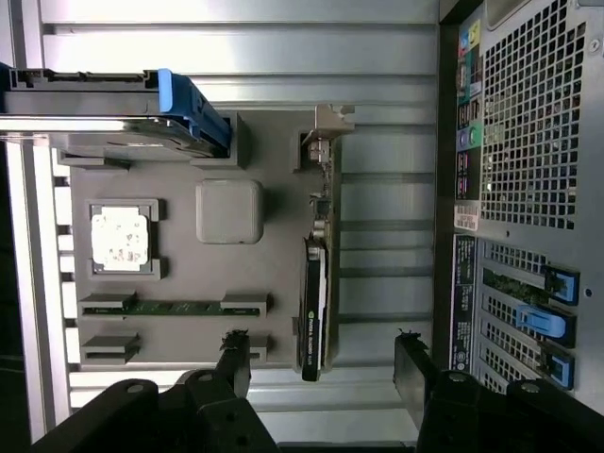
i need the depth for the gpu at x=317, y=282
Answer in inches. Around 9.2 inches.
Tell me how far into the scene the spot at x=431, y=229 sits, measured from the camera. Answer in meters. I'd say 0.311 meters.
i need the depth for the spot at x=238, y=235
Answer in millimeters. The depth is 164 millimeters.
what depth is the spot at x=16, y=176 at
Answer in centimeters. I'd say 30.3 centimeters.
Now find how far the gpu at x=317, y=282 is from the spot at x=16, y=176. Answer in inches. About 10.5 inches, straight-line.
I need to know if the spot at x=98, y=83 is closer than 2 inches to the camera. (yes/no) no
